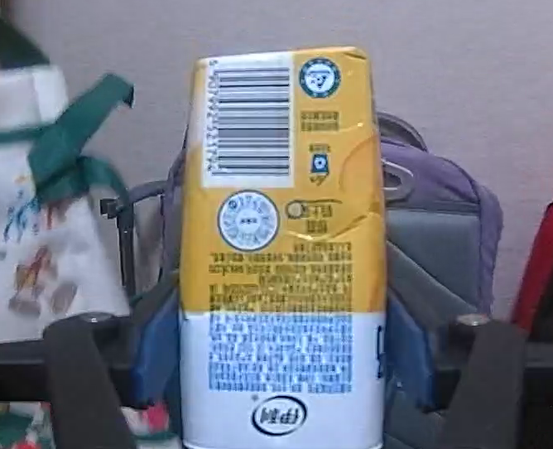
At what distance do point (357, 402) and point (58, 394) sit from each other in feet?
0.19

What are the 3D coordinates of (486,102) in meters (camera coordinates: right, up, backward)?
(0.222, 0.126, -0.614)

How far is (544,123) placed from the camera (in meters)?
0.60

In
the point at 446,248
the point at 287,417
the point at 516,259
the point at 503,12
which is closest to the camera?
the point at 287,417

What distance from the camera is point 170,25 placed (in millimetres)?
696

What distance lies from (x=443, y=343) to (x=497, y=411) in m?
0.03

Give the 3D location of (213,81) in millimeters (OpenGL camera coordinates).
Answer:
(-13, 28, -120)

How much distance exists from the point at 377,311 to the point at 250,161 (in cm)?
3.7

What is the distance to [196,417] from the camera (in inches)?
4.53

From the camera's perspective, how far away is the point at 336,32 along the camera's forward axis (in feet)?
2.10

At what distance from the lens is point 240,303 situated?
11.5 cm

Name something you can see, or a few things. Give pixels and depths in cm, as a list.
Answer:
- upright carton (281, 247): 11.5 cm

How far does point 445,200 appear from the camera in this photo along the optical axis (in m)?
0.47

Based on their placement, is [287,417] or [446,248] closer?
[287,417]

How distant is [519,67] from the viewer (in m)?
0.59

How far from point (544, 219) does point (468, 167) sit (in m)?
0.10

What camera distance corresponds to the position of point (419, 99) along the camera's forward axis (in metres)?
0.64

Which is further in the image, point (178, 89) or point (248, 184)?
point (178, 89)
